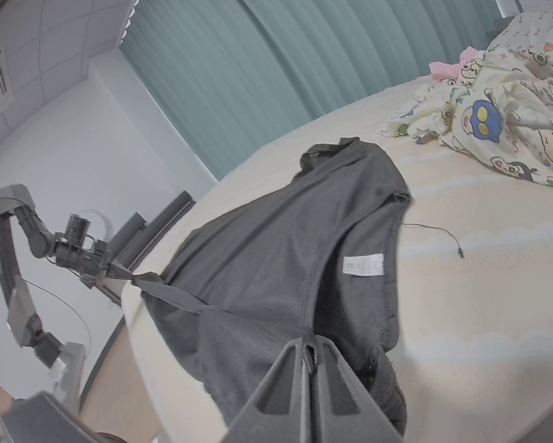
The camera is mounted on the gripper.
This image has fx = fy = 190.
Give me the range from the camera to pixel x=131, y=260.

1889 millimetres.

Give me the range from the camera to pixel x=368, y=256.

145 millimetres.

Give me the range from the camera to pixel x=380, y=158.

233 millimetres.

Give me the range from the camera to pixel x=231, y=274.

246 millimetres.

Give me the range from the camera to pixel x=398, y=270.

122 millimetres.

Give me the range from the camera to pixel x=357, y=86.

1197 millimetres.

